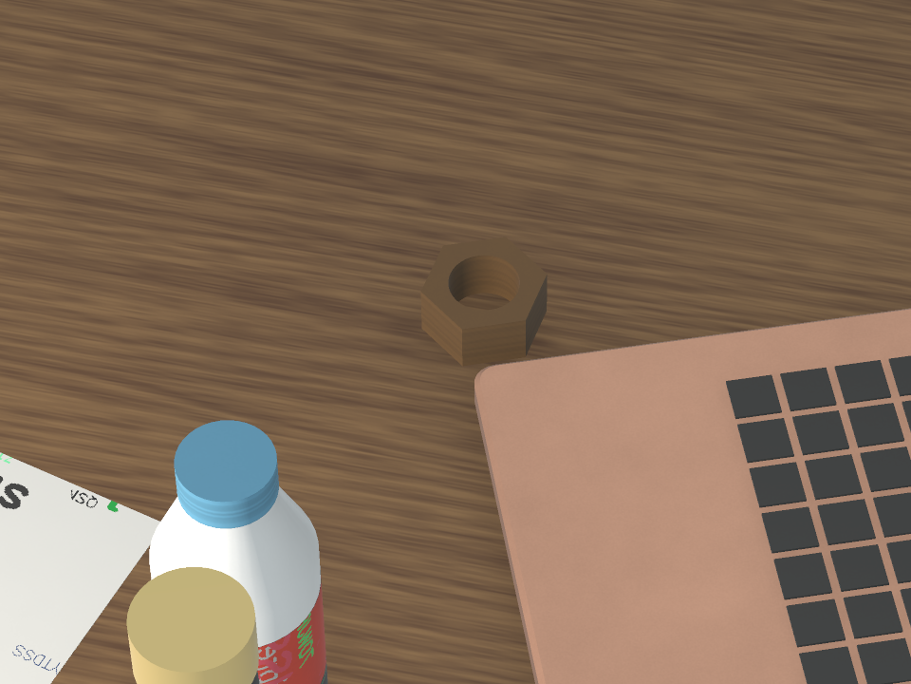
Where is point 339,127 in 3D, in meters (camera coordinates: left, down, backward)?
(0.042, -0.078, -1.394)

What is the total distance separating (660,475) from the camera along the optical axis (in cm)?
127.7

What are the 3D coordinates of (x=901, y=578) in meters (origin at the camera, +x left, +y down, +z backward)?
(-0.146, 0.077, -1.248)

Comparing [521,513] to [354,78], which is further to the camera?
[354,78]

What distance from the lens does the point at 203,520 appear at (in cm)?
111.1

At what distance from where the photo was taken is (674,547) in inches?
49.52

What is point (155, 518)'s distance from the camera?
4.208 feet

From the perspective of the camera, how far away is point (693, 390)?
1299mm

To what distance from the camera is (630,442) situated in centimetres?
128.6

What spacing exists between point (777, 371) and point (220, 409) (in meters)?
0.19

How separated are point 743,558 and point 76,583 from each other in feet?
0.72

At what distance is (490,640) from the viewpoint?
125.0 cm

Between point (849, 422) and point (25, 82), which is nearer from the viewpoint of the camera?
point (849, 422)

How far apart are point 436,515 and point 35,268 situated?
0.591 ft

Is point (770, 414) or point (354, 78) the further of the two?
point (354, 78)

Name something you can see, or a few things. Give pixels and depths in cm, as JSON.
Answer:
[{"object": "bottle", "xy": [249, 543], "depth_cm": 111.9}]

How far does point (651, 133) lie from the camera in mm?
1391

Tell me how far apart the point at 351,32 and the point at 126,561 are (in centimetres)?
25.3
